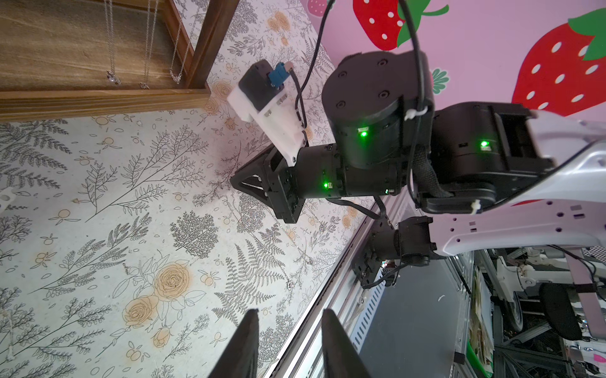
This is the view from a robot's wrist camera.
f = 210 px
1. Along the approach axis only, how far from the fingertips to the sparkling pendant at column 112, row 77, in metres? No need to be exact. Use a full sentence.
Moving straight along its axis, the tool tip reaches the level of the sparkling pendant at column 112, row 77 after 0.24 metres.
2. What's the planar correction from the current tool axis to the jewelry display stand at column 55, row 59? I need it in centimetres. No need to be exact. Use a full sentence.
To center the jewelry display stand at column 55, row 59 on the tool axis, the gripper moves 27 centimetres to the left and 11 centimetres up.
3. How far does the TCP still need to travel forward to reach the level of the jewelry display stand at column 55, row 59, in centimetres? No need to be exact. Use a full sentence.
The axial distance from the jaws to the jewelry display stand at column 55, row 59 is 22 centimetres.
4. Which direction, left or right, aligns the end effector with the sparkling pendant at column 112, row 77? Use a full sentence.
With respect to the fingers, the sparkling pendant at column 112, row 77 is located on the left.
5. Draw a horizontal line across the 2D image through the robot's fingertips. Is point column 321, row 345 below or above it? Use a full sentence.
Point column 321, row 345 appears below the robot's fingertips in the 2D image.
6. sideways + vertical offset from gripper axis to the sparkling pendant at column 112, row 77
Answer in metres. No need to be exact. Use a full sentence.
The sideways and vertical offset from the gripper's axis to the sparkling pendant at column 112, row 77 is 0.23 metres to the left and 0.09 metres up.
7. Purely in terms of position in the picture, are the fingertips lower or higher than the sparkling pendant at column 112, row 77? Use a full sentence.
In the picture, the fingertips appear lower than the sparkling pendant at column 112, row 77.
